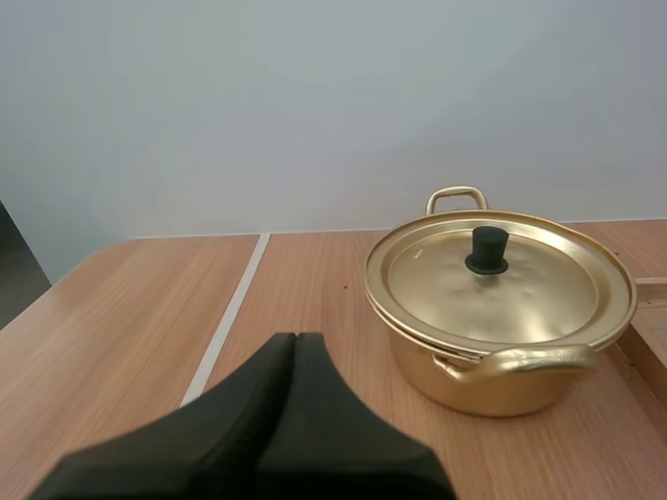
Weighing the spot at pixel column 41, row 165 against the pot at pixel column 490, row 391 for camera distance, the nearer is the pot at pixel column 490, row 391.
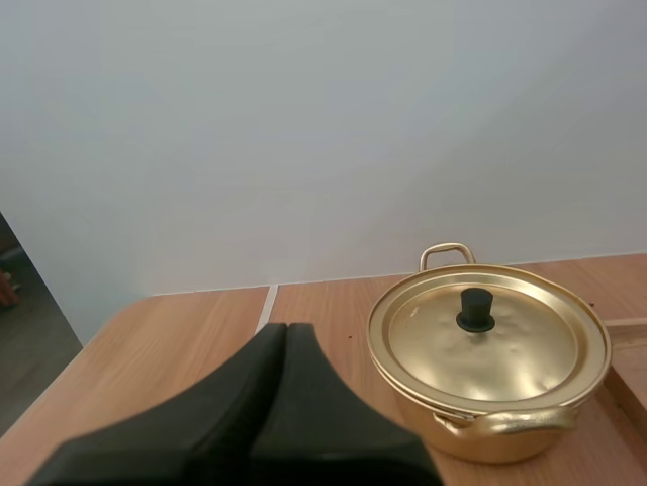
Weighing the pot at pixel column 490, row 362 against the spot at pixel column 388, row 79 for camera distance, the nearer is the pot at pixel column 490, row 362.
